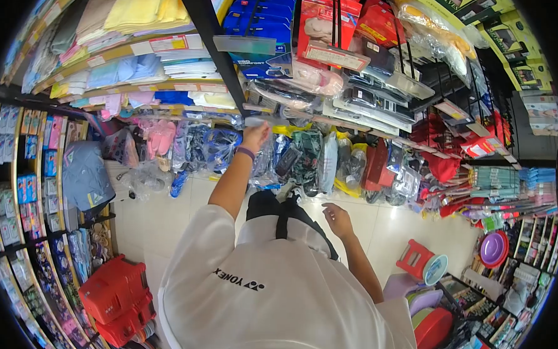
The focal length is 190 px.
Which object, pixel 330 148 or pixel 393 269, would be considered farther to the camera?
pixel 393 269

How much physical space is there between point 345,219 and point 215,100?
606mm

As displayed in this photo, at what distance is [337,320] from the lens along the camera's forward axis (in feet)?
0.608

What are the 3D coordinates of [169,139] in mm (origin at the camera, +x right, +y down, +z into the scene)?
(-750, -243, 1152)

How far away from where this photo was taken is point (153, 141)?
117.5cm

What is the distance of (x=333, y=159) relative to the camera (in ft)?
3.406

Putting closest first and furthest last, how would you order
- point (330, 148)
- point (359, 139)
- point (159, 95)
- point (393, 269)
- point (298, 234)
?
1. point (298, 234)
2. point (159, 95)
3. point (330, 148)
4. point (359, 139)
5. point (393, 269)

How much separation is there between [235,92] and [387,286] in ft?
7.027

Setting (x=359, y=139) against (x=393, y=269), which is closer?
(x=359, y=139)

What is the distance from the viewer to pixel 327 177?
1.067m

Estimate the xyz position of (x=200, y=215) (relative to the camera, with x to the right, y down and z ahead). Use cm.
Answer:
(-16.0, 8.3, 36.6)

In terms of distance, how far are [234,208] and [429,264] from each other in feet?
5.772

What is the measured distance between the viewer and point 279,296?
213mm

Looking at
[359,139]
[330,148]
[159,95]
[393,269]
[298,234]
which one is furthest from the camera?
[393,269]

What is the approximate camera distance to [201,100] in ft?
2.167

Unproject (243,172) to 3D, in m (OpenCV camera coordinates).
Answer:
(-0.095, -0.007, 0.506)

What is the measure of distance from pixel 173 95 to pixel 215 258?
25.27 inches

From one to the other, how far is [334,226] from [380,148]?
659 millimetres

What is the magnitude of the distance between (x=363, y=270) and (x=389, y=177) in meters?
0.709

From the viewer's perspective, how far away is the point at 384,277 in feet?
5.441

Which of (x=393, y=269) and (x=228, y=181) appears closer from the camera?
(x=228, y=181)

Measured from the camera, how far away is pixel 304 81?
495 millimetres

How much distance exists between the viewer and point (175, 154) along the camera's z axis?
1241mm
